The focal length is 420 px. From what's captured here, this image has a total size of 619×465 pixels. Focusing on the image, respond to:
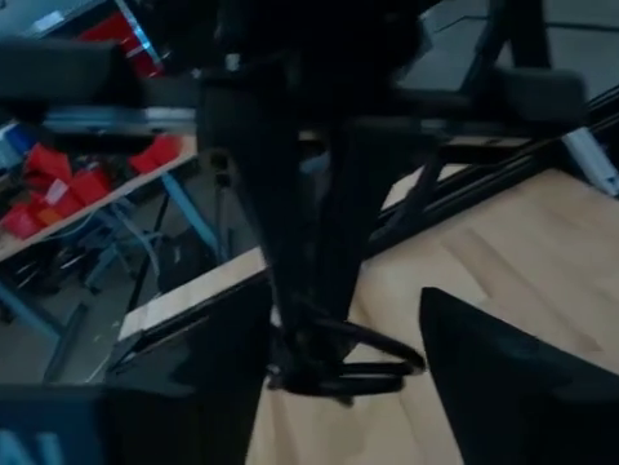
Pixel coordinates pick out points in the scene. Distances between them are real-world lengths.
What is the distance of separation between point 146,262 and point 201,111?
3.473 metres

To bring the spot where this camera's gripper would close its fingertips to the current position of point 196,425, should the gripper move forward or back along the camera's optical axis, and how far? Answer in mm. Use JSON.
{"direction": "back", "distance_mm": 55}

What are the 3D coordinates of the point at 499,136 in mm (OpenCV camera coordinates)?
(69, -35, 151)

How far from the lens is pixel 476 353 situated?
3.03 inches

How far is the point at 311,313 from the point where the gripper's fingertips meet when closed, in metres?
0.021

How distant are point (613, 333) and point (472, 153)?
1.037ft

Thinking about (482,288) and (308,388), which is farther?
(482,288)

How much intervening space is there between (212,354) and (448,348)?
0.166 feet

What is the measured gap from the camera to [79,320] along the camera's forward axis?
3.077 metres

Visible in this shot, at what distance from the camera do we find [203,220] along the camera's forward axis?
2645 millimetres

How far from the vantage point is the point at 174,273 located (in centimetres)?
259.0

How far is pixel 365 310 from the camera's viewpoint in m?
0.539

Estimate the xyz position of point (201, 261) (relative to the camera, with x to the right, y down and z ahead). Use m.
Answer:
(-0.665, 0.180, 2.588)

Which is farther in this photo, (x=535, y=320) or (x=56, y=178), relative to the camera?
(x=56, y=178)

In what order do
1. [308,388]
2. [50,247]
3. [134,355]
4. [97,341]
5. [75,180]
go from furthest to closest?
1. [50,247]
2. [97,341]
3. [75,180]
4. [134,355]
5. [308,388]

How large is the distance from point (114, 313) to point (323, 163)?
3.157m

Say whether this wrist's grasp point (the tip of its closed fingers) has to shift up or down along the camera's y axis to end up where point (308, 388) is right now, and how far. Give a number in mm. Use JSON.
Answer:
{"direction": "down", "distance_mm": 25}

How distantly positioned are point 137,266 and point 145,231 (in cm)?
36.9

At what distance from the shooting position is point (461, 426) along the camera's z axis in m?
0.085

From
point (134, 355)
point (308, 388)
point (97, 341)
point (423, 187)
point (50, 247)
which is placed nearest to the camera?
point (308, 388)

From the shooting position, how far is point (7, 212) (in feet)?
7.623

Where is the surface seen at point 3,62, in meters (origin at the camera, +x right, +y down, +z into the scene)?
(-0.078, -0.043, 0.107)

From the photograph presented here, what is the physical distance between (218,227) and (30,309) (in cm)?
133.2

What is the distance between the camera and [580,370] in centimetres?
6.4

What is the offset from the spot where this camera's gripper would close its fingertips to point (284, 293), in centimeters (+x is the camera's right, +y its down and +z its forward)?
(-1.9, -0.2, 1.7)

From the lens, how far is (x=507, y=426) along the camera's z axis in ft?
0.224
